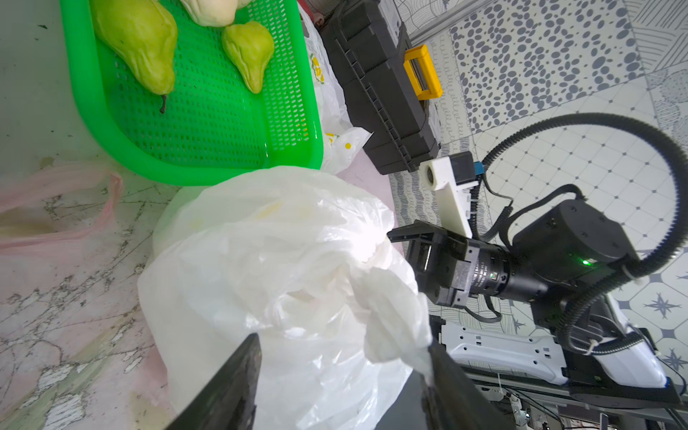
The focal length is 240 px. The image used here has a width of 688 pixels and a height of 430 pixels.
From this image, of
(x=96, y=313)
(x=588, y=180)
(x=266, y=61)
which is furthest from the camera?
(x=588, y=180)

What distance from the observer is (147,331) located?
0.809ft

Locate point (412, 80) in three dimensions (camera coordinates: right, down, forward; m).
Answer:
(0.175, -0.287, 0.578)

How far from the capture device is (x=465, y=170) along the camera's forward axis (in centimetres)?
25.4

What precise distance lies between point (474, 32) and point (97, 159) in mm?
902

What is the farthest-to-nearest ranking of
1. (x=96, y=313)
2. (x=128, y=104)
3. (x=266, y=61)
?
(x=266, y=61) > (x=128, y=104) > (x=96, y=313)

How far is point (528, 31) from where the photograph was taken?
0.63 meters

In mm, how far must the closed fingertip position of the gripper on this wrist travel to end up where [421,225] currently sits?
203

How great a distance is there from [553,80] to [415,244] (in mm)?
661

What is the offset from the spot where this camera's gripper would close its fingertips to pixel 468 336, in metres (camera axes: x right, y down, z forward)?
(0.252, 0.183, 0.376)

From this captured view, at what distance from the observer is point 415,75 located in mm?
567

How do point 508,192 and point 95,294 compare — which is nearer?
point 95,294

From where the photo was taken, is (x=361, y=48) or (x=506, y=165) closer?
(x=361, y=48)

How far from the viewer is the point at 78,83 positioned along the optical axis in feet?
0.54

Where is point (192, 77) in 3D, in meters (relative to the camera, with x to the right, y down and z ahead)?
(-0.197, -0.166, 0.324)

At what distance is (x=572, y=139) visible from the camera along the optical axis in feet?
1.94

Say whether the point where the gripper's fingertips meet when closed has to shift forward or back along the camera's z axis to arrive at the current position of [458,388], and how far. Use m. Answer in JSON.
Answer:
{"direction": "back", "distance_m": 0.029}

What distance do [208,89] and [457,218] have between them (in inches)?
14.21

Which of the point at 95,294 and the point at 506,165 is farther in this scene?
the point at 506,165

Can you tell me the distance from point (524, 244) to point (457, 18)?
75.8cm

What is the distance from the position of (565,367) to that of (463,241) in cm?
37.5

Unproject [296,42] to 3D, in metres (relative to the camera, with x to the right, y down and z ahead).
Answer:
(-0.065, -0.241, 0.373)

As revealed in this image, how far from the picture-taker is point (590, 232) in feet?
0.70

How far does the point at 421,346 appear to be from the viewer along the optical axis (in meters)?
0.08

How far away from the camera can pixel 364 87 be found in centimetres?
53.5

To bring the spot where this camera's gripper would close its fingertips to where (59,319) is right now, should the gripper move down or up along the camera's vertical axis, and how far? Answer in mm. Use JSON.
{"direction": "down", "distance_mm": 37}

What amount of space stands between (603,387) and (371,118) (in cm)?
61.0
